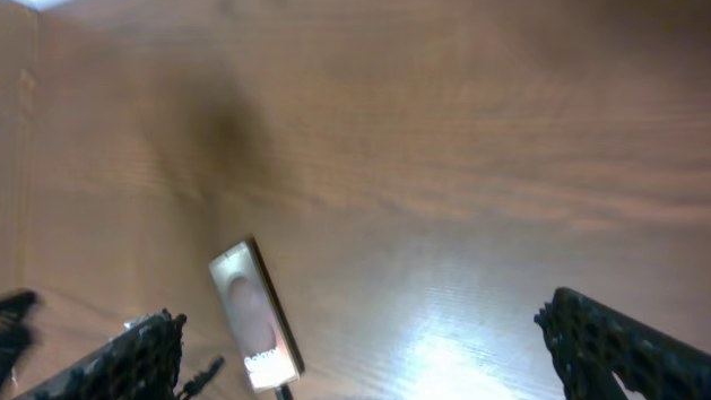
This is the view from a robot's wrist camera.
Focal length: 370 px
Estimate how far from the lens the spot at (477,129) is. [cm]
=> 33.3 centimeters
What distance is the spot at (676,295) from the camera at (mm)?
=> 268 millimeters
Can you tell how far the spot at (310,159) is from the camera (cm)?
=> 41.2 centimeters
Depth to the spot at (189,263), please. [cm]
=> 49.7 centimeters
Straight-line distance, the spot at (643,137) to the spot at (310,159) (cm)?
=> 30.1 centimeters
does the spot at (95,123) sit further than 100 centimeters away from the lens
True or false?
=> false
